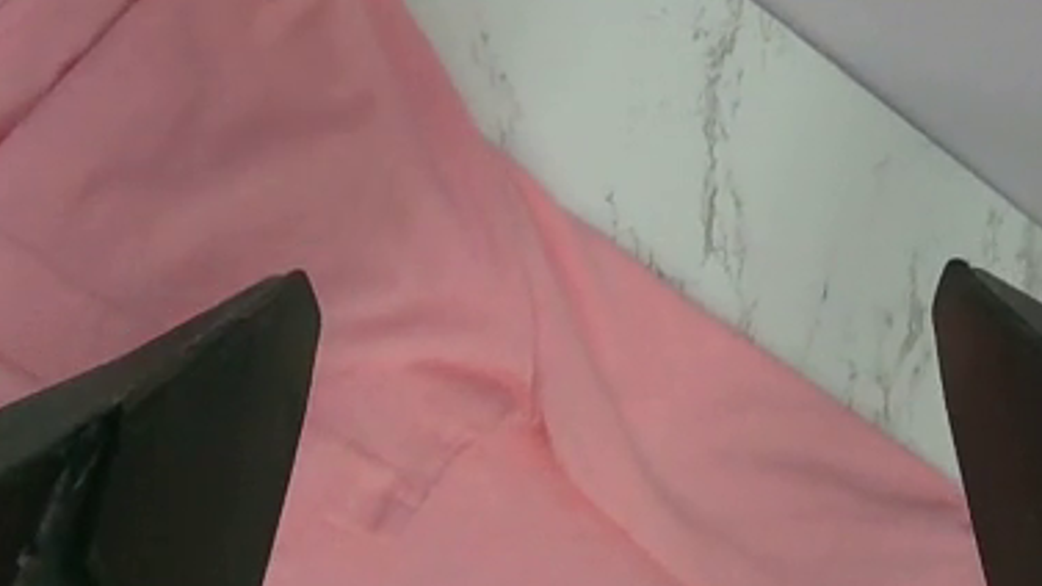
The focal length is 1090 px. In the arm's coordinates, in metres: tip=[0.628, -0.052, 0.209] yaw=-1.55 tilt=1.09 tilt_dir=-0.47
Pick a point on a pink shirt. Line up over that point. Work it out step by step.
Pink shirt: pixel (601, 570)
Spot straight below the gripper: (167, 243)
Gap right in the image ≈ 0.155 m
Gap up in the image ≈ -0.126 m
Image right, in the arm's axes = (cos(yaw), sin(yaw)) = (cos(-1.55), sin(-1.55)) = (0.021, -1.000)
Image up, in the arm's axes = (-sin(yaw), cos(yaw)) = (1.000, 0.021)
Move = gap right × image right + gap up × image up = 0.155 × (0.021, -1.000) + (-0.126) × (1.000, 0.021) = (-0.123, -0.158) m
Goal = tip + move = (0.628, -0.052) + (-0.123, -0.158) = (0.505, -0.210) m
Length of the move = √((-0.123)² + (-0.158)²) = 0.200 m
Lined up before moving (within 0.02 m)? 0.200 ≥ 0.02, so no
